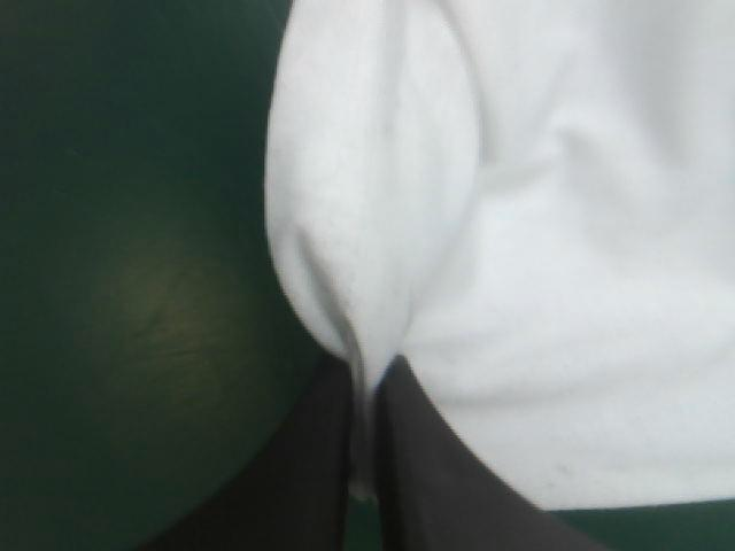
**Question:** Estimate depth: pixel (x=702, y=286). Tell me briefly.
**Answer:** Roughly 172 millimeters from the viewpoint.

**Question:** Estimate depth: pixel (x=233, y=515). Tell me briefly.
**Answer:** Roughly 64 millimeters from the viewpoint.

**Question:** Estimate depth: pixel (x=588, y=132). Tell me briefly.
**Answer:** Roughly 168 millimeters from the viewpoint.

